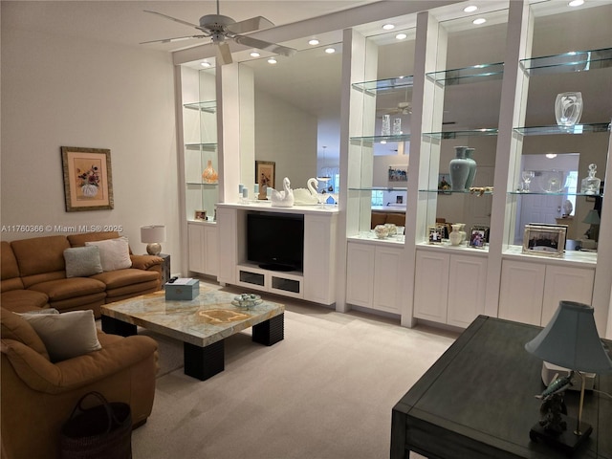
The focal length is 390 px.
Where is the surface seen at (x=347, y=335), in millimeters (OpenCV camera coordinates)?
(415, 1055, 3932)

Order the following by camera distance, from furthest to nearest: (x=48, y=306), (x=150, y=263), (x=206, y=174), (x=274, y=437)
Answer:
(x=206, y=174) → (x=150, y=263) → (x=48, y=306) → (x=274, y=437)

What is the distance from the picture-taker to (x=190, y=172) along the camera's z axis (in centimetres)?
591

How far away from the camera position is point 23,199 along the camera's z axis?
4340mm

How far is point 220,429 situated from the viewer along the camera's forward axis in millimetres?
2432

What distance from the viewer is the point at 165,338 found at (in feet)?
12.5

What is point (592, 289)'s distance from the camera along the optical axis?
325cm

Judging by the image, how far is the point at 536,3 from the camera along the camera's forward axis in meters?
3.40

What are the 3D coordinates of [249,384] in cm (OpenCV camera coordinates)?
(-43, 117, 296)

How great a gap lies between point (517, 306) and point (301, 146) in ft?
10.6

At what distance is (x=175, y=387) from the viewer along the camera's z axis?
291 cm

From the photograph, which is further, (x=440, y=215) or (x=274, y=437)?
(x=440, y=215)

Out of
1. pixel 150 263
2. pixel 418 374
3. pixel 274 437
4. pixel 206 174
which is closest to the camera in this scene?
pixel 274 437

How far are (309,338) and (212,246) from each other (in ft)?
8.12

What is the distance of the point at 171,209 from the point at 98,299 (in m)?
2.00

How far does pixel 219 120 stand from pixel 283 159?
3.30 feet

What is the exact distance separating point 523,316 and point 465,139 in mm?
1831

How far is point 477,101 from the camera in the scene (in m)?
4.39

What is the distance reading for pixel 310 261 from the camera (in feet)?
15.2

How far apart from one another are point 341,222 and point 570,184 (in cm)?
221

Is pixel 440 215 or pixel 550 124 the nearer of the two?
pixel 550 124

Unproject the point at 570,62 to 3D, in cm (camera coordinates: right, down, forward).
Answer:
(231, -146, 344)

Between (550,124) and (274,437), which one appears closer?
(274,437)
